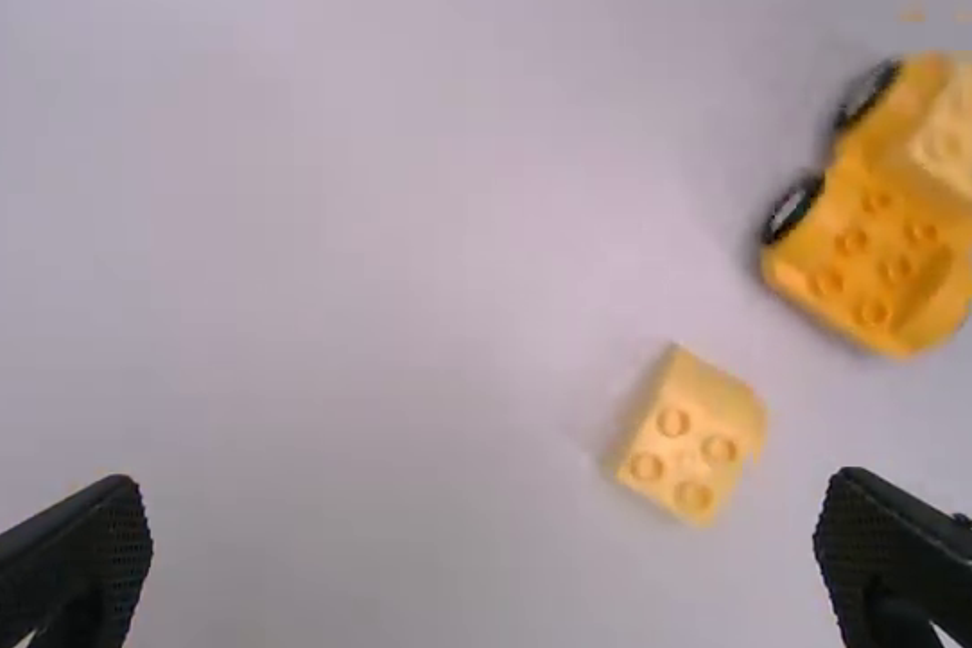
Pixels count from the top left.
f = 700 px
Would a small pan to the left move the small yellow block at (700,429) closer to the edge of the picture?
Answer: yes
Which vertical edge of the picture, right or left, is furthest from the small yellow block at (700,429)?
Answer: left
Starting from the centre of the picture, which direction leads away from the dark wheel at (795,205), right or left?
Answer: left
